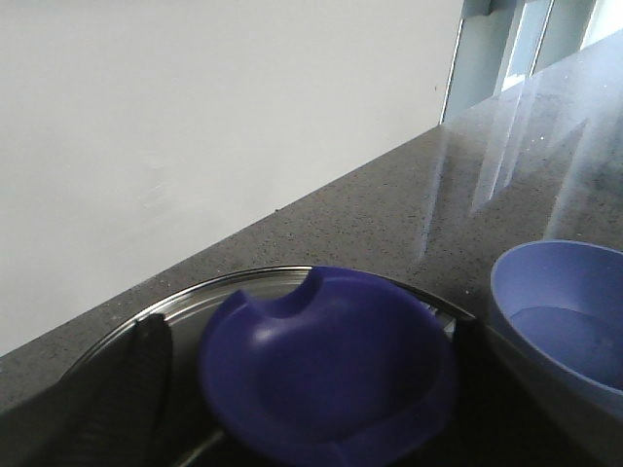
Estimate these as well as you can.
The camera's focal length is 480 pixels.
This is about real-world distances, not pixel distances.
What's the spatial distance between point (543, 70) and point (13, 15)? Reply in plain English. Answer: That's roughly 0.973 m.
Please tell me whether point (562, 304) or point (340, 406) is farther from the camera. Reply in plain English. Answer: Looks like point (562, 304).
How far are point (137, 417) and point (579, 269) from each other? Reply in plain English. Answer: About 0.372 m apart.
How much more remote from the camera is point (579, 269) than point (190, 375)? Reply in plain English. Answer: About 0.210 m further away.
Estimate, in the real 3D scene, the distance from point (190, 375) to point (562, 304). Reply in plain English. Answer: 0.323 m or so.
